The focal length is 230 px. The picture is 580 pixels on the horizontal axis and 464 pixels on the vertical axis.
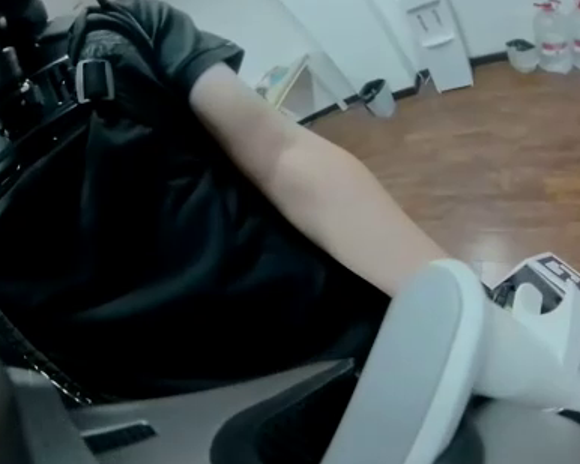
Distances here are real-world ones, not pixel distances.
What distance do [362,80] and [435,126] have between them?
0.805 metres

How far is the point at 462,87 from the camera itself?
51.18 inches

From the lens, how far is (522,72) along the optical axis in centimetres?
91.8

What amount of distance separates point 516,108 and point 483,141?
368 mm

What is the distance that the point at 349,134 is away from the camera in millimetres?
2143

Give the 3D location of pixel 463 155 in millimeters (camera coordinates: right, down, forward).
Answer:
(1052, -519, 1120)

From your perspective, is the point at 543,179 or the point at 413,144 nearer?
the point at 543,179

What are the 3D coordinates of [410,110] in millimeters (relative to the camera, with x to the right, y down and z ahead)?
(963, -1071, 1629)

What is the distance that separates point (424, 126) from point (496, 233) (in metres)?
1.039

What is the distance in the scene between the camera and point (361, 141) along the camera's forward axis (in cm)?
194.7

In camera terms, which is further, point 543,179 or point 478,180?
point 478,180

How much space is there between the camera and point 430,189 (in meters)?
1.226

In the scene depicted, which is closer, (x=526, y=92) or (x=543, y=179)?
(x=543, y=179)

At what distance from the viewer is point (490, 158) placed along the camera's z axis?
970 mm

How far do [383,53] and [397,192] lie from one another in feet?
3.834

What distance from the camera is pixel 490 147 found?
98.8 cm

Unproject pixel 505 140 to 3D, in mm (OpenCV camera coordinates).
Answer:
(1239, -604, 922)

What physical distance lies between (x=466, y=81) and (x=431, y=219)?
1238 millimetres

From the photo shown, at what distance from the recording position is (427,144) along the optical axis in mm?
1372

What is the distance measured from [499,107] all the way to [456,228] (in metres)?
0.978

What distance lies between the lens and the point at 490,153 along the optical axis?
0.977 metres
